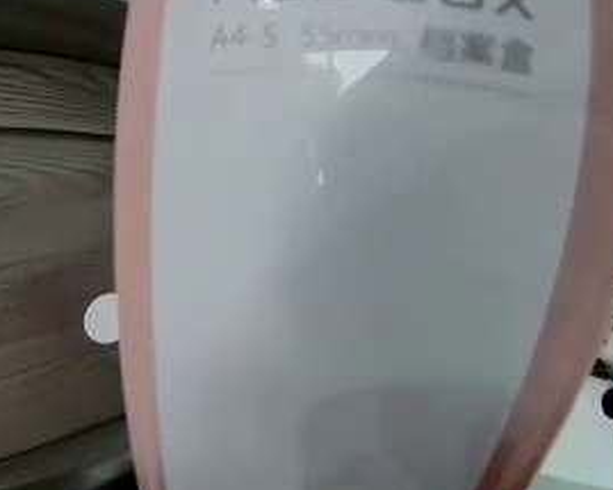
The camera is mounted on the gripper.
### how far away is pixel x=60, y=386 from the camera in this shot
[millimeters]
254 mm

### how far away is pixel x=96, y=381 from the camera in this shot
[millimeters]
285 mm

### how far away is pixel x=53, y=420 from the camera in this shot
[millimeters]
250 mm

### how far away is pixel x=92, y=222 from the camera in this shot
[millimeters]
261 mm

### how far away is pixel x=23, y=438 from the camera in this shot
[millimeters]
226 mm

### how far away is pixel x=46, y=76 from the camera in this shot
[millimeters]
196 mm

### How far away from the viewer does pixel x=96, y=242 sit? [millimeters]
267 mm

### What distance is there between pixel x=23, y=438 and pixel x=96, y=381? [millimeters]
90 mm

